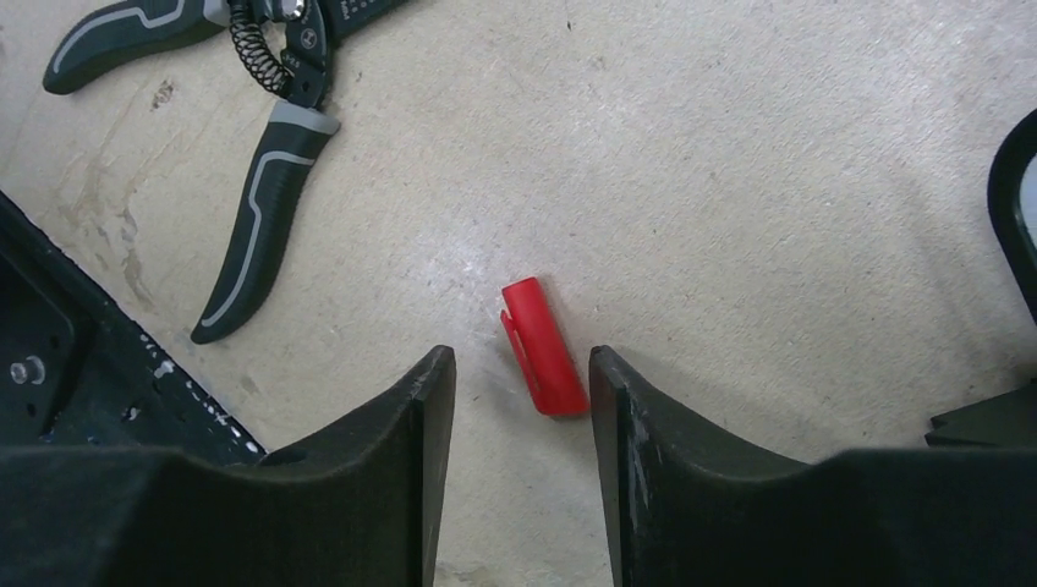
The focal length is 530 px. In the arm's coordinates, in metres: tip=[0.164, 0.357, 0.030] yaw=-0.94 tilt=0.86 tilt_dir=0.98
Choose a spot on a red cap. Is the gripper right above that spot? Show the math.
Red cap: at (541, 351)
Going straight down, the gripper lands at: (534, 388)
Gap right in the image ≈ 0.003 m
Gap up in the image ≈ 0.011 m
Image right, in the arm's axes = (cos(yaw), sin(yaw)) = (cos(-0.94), sin(-0.94)) = (0.590, -0.808)
Image up, in the arm's axes = (-sin(yaw), cos(yaw)) = (0.808, 0.590)
Move = gap right × image right + gap up × image up = 0.003 × (0.590, -0.808) + 0.011 × (0.808, 0.590) = (0.011, 0.004) m
Goal = tip + move = (0.164, 0.357) + (0.011, 0.004) = (0.175, 0.361) m
Distance to move = √(0.011² + 0.004²) = 0.012 m
Lined up (within 0.02 m)? 0.012 < 0.02, so yes
